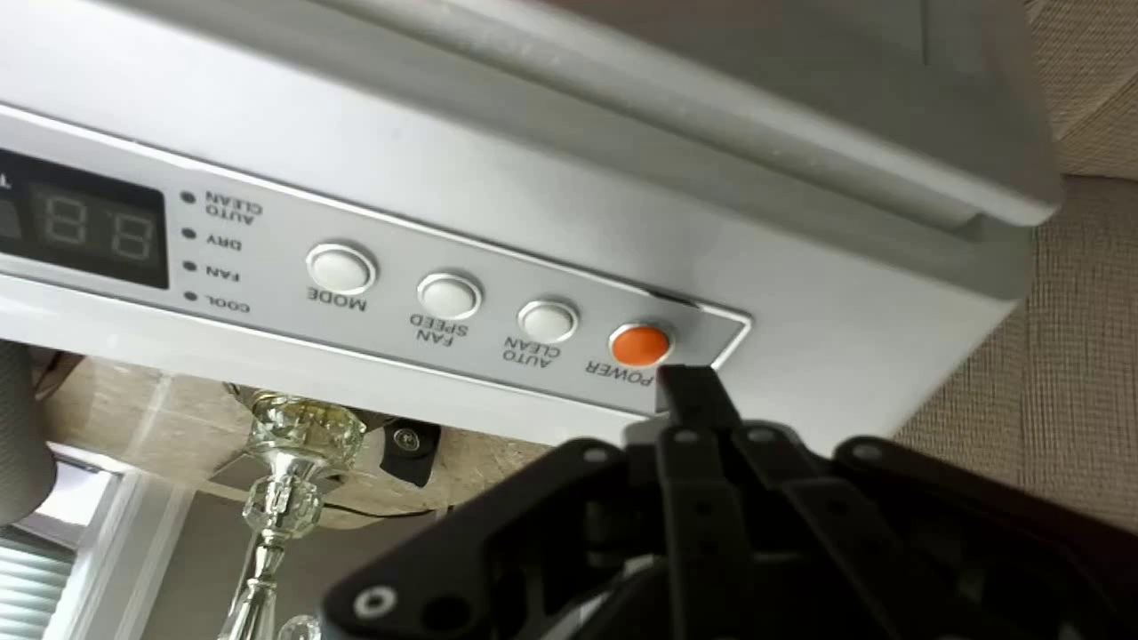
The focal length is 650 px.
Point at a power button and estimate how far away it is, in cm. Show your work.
Pixel: (641, 345)
Edges: (609, 345), (672, 345)
Size in the image = 672 − 609 = 63 px
Real size ≈ 1.7 cm
Depth = focal length × real size ÷ size in the image = 650 × 1.7 ÷ 63 = 17.5 cm
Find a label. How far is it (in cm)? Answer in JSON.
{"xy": [613, 370], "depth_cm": 18.4}
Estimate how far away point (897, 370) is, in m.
0.189
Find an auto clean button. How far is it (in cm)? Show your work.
Pixel: (547, 322)
Edges: (518, 322), (578, 322)
Size in the image = 578 − 518 = 60 px
Real size ≈ 1.5 cm
Depth = focal length × real size ÷ size in the image = 650 × 1.5 ÷ 60 = 16.2 cm
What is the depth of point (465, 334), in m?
0.171
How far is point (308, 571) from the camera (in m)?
1.096
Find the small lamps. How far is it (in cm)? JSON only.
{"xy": [190, 266], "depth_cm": 15.1}
